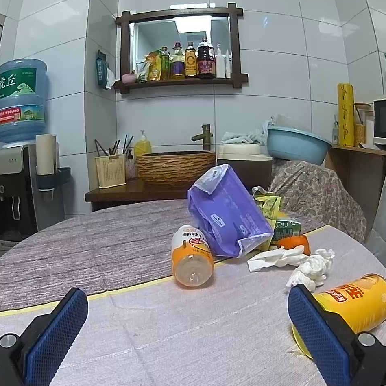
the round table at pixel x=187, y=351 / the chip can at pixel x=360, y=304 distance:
187 mm.
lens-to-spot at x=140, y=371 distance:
193 mm.
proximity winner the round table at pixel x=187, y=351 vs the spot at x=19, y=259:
The round table at pixel x=187, y=351.
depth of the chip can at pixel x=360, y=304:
190 mm.
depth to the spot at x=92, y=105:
1110 mm.
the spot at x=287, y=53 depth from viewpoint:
1283 mm.
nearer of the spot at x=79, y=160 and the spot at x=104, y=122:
The spot at x=79, y=160.
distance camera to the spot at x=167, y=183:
1085 mm.
